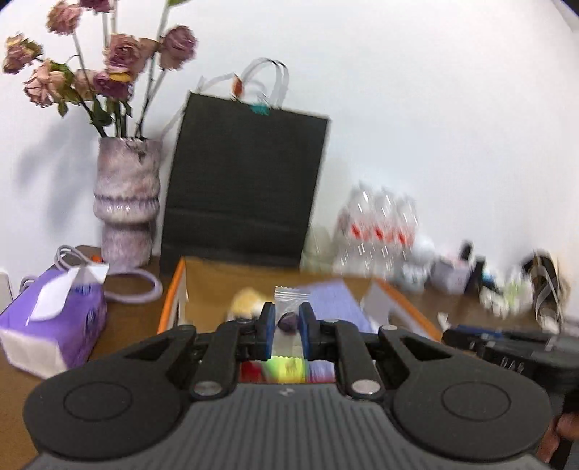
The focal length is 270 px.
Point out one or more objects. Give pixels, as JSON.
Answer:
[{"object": "clear candy packet", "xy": [290, 295]}]

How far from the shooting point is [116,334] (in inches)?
11.17

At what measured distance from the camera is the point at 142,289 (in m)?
0.398

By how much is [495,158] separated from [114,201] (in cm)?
101.9

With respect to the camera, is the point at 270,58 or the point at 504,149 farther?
the point at 504,149

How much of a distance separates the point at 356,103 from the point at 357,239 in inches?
12.08

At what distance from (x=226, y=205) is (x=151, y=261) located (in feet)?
0.676

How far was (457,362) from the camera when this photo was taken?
62 millimetres

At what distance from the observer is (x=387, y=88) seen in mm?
528

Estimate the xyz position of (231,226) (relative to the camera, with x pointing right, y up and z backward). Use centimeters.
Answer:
(-9.5, 2.8, -45.6)

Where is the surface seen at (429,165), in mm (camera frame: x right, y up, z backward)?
(367, 202, -611)

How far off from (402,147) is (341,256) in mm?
307

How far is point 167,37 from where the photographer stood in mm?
274

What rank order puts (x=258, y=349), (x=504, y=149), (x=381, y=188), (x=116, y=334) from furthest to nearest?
(x=504, y=149) → (x=381, y=188) → (x=116, y=334) → (x=258, y=349)

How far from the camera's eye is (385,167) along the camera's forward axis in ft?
1.945

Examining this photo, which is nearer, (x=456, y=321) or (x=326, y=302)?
(x=326, y=302)

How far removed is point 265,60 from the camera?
0.467m

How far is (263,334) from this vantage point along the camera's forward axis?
0.099 metres
